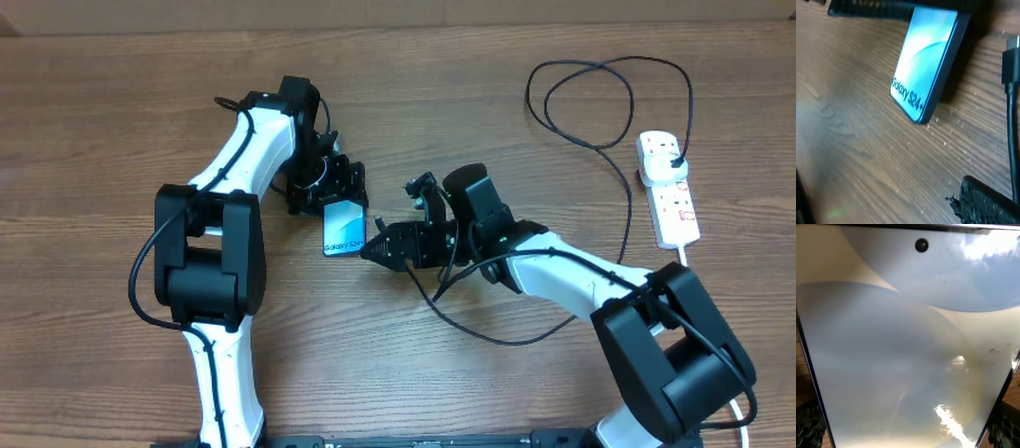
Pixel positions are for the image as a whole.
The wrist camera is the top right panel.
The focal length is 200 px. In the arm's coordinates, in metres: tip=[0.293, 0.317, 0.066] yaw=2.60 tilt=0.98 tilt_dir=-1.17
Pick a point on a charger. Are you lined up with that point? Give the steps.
Charger: pixel (1012, 56)
Where the gripper would land if lowered straight down: (962, 166)
Gap right in the picture ≈ 0.037 m
Gap up in the picture ≈ 0.069 m
Picture right, in the arm's axes = (cos(yaw), sin(yaw)) = (cos(2.60), sin(2.60)) = (-0.857, 0.516)
Picture up, in the arm's axes = (-sin(yaw), cos(yaw)) = (-0.516, -0.857)
Move = gap right * picture right + gap up * picture up = 0.037 * (-0.857, 0.516) + 0.069 * (-0.516, -0.857) = (-0.067, -0.040) m
Target = tip + move = (0.293, 0.317) + (-0.067, -0.040) = (0.226, 0.277) m
Distance to move = sqrt((-0.067)^2 + (-0.040)^2) = 0.078 m
Lined up (within 0.02 m)? 0.078 >= 0.02, so no
